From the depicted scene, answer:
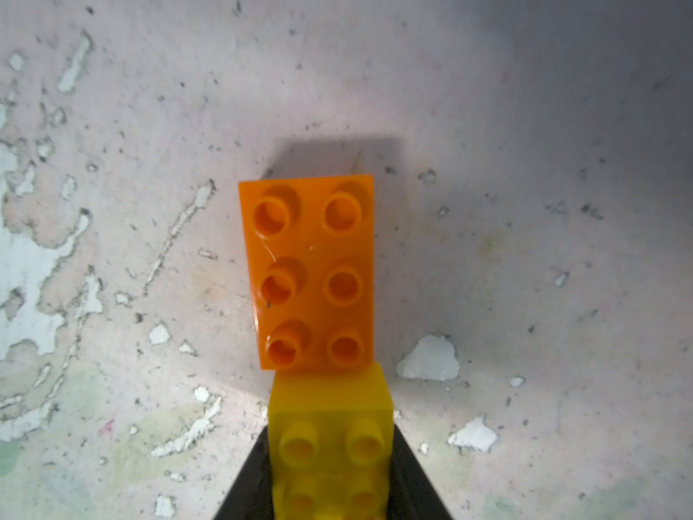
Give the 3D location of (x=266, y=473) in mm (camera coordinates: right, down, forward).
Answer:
(-21, 52, 73)

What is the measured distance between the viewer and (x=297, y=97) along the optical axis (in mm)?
83

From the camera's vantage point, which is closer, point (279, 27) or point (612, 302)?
point (279, 27)

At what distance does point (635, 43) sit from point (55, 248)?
17.9 cm

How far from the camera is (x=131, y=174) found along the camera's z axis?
3.39 inches

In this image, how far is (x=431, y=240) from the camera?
0.310 ft

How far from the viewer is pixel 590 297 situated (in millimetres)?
101

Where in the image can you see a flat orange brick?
(310, 275)

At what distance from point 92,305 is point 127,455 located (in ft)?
0.20

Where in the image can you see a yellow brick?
(331, 432)

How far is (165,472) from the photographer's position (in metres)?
0.11

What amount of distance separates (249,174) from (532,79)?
8.2cm

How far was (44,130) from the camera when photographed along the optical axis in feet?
0.27

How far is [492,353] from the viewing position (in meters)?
0.10

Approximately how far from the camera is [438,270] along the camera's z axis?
97mm

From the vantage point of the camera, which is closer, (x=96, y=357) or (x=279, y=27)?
(x=279, y=27)

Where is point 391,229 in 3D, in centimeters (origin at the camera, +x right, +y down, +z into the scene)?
(1.4, -0.9, 9.3)

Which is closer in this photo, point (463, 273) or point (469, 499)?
point (463, 273)

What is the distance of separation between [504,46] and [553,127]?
2.5 centimetres
